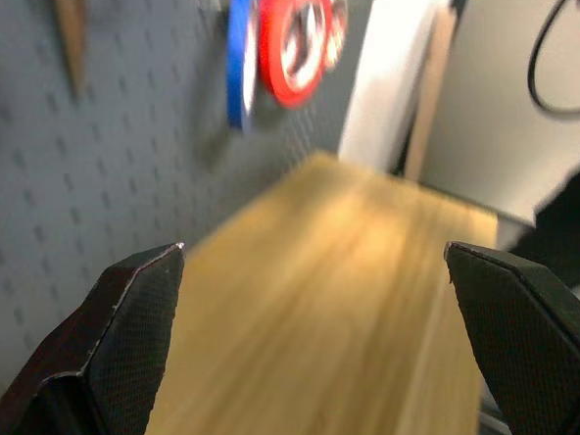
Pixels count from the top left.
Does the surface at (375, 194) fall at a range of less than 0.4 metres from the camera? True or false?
False
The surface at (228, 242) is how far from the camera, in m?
0.393
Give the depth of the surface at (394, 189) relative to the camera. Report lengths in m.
0.553
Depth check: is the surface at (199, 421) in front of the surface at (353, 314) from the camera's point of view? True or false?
True
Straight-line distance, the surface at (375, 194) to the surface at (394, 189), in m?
0.038
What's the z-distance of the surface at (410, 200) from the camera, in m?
0.539
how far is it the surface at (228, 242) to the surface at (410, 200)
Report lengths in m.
0.276
